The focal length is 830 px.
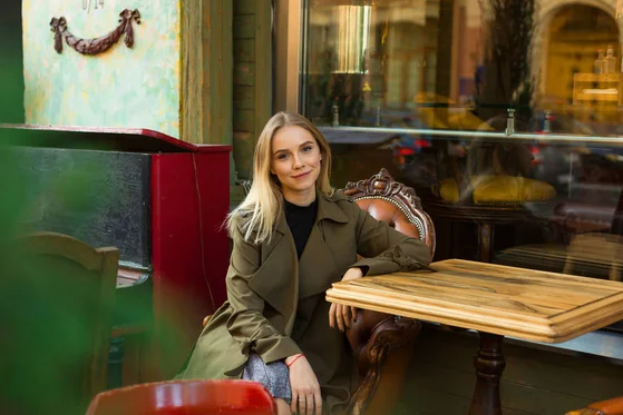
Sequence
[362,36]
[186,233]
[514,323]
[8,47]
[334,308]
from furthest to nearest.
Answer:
[362,36] > [186,233] > [334,308] > [514,323] > [8,47]

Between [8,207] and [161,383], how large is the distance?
71 centimetres

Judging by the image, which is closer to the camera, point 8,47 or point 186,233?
point 8,47

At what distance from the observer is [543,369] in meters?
3.58

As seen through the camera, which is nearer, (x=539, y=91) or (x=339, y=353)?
(x=339, y=353)

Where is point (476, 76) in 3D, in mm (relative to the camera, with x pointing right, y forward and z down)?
(785, 3972, -626)

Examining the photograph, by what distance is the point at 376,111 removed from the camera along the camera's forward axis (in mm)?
4339

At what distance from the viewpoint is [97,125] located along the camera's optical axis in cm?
510

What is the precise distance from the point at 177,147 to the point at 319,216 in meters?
0.90

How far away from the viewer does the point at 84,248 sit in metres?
1.89

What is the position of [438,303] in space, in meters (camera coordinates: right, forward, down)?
(0.38, 2.47, 0.28)

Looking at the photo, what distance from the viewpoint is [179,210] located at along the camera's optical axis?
3592 mm

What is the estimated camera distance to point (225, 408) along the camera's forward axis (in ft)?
4.14

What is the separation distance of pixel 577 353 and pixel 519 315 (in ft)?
4.22

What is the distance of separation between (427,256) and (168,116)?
6.84ft

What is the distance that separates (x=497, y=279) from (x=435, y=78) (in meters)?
1.49

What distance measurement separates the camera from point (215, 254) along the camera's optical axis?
12.6ft

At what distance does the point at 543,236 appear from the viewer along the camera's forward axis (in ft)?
12.6

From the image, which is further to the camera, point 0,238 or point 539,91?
point 539,91

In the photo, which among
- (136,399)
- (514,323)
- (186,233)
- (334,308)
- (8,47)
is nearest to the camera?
(8,47)

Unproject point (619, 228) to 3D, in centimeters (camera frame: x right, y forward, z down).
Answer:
(133, 362, 9)

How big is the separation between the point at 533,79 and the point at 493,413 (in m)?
1.68

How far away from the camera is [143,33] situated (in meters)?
4.69
